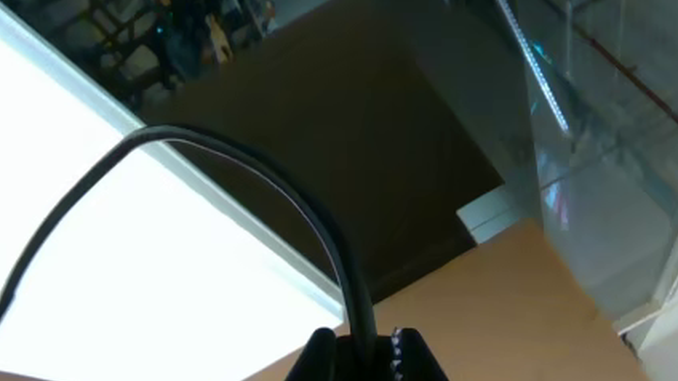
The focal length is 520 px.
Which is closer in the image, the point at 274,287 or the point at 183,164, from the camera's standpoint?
the point at 183,164

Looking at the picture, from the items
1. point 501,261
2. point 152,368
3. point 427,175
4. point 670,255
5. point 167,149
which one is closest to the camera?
point 167,149

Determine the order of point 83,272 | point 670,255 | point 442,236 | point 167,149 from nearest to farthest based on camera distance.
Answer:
1. point 167,149
2. point 83,272
3. point 442,236
4. point 670,255

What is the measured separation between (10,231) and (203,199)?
0.192 meters

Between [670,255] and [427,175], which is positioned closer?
[427,175]

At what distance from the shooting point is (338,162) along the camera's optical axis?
1226 millimetres

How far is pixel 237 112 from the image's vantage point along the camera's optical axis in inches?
49.84

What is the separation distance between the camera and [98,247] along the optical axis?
603 millimetres

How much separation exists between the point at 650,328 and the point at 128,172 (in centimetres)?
285.4

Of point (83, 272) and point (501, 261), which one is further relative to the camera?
point (501, 261)

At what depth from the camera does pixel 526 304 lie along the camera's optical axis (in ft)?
2.974

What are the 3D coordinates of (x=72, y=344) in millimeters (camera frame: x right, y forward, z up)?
(-365, 738, -212)

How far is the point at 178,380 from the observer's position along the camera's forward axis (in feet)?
3.106

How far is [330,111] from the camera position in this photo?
1307mm

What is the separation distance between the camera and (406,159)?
116.7 centimetres

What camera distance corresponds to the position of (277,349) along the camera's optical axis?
1016 mm

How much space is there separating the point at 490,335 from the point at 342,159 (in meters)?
0.523

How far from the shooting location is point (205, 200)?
618mm

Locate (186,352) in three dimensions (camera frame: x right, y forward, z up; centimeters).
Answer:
(-25.2, 88.4, -26.8)

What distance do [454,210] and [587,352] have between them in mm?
368

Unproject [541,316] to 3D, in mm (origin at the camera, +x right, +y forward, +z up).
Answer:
(351, 886, -217)

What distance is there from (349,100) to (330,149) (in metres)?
0.146

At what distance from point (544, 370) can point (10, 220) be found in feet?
2.573
